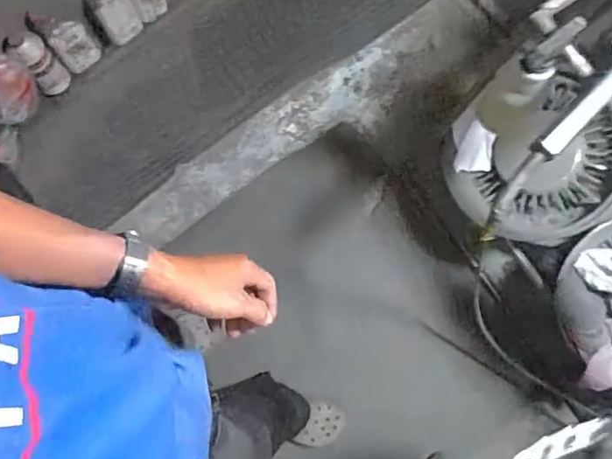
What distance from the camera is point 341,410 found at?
1.30 metres

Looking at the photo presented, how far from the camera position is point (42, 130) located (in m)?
1.32

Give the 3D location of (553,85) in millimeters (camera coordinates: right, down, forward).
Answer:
(498, -291, 1076)

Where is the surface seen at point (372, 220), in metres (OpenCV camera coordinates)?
(0.168, -0.023, 1.376)

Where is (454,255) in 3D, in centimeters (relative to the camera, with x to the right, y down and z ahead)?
(36.3, 6.3, 133.1)

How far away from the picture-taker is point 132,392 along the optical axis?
15.98 inches

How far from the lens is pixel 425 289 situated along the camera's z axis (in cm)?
131.5

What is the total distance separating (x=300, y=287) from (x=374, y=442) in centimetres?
39.5

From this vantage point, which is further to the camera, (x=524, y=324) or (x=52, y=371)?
(x=524, y=324)

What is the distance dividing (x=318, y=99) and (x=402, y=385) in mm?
757

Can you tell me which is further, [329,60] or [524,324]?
[329,60]

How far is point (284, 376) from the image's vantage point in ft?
4.30

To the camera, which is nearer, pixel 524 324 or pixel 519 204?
pixel 519 204

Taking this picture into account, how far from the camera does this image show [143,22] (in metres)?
1.35

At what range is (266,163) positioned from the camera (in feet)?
4.67

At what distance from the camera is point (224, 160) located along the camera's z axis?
4.647ft

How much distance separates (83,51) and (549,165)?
1.11 metres

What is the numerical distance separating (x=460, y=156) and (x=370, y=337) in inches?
18.79

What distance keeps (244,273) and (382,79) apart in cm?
105.1

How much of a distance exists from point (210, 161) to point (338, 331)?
541mm

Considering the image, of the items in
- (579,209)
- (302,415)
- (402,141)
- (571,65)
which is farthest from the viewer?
(402,141)

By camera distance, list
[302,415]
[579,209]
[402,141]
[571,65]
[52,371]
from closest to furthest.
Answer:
[52,371], [571,65], [579,209], [302,415], [402,141]

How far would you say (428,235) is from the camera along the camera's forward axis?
53.05 inches
